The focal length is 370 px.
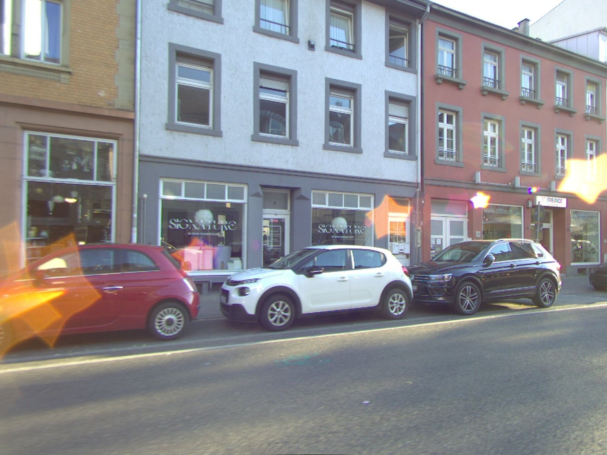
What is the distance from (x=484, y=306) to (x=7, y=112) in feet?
38.8

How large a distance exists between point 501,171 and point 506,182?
51cm

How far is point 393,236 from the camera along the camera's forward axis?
14414 millimetres

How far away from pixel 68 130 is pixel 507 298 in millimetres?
12024

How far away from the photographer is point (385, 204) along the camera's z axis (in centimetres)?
1280

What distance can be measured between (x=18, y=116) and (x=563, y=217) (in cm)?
2037

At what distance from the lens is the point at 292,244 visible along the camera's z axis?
37.8ft

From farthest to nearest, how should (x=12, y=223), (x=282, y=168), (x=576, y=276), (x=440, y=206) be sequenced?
(x=576, y=276), (x=440, y=206), (x=282, y=168), (x=12, y=223)

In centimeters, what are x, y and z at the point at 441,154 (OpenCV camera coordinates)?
(529, -266, 1416)

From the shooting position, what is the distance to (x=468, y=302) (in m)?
8.17

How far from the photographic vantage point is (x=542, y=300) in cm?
912

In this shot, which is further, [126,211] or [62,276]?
[126,211]

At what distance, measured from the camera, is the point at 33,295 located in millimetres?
5247

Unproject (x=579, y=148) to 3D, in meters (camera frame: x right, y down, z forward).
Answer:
(13.24, -3.62, 17.59)

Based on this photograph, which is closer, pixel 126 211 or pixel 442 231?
pixel 126 211

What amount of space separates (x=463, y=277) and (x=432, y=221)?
6.10 meters

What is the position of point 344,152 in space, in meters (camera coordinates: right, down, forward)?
(1.34, -2.36, 12.21)

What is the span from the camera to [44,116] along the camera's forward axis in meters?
8.84

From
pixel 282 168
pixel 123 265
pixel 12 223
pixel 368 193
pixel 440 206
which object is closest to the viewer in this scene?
pixel 123 265

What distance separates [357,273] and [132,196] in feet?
19.6

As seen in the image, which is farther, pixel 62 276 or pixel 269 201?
pixel 269 201

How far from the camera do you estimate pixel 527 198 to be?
15882mm

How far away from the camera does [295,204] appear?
1160 cm
